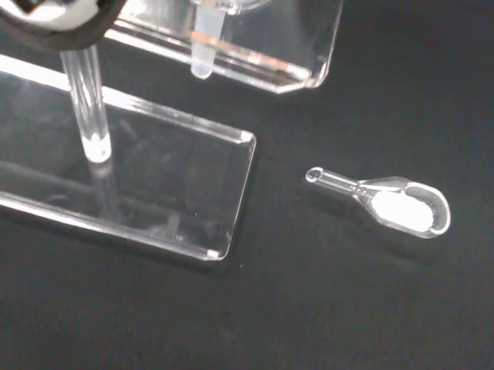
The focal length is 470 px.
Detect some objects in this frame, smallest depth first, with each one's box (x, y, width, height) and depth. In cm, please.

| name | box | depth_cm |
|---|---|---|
| clear glass tube | [60, 45, 51, 118] | 22.8 |
| clear acrylic stand | [0, 47, 255, 214] | 31.4 |
| clear glass tube | [306, 167, 52, 29] | 33.9 |
| white powder | [371, 191, 63, 41] | 34.0 |
| translucent plastic microtube | [306, 167, 145, 71] | 34.2 |

